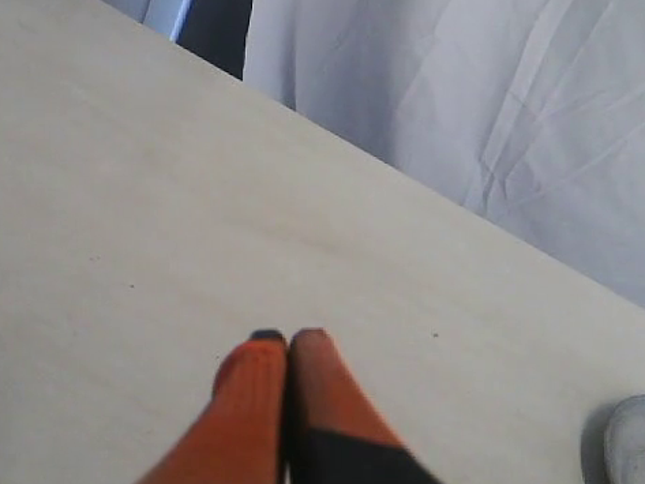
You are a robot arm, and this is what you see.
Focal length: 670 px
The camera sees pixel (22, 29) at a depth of 536 millimeters.
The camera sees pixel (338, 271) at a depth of 472 millimeters.
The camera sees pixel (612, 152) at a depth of 749 millimeters.
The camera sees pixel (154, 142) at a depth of 496 millimeters.
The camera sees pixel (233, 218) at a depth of 465 millimeters.
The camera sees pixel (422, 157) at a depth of 793 millimeters.
